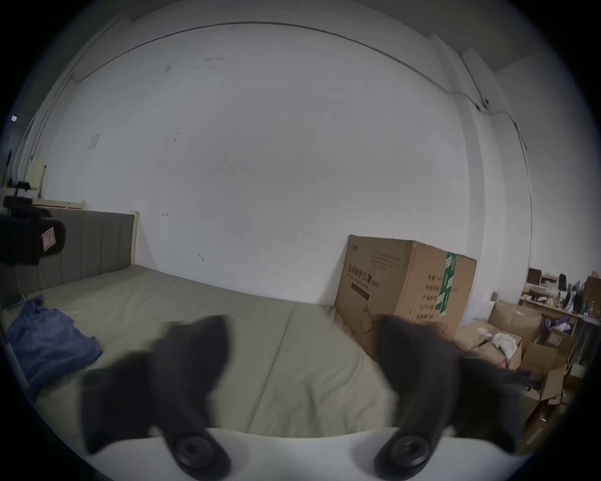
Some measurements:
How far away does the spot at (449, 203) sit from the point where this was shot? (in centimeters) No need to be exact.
121cm
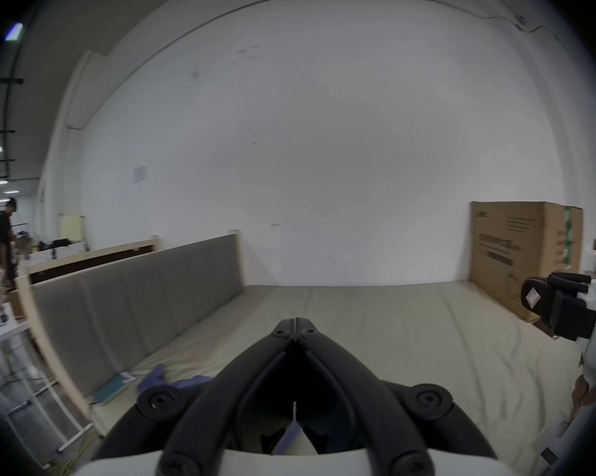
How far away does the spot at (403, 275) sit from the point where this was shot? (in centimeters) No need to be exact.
104cm
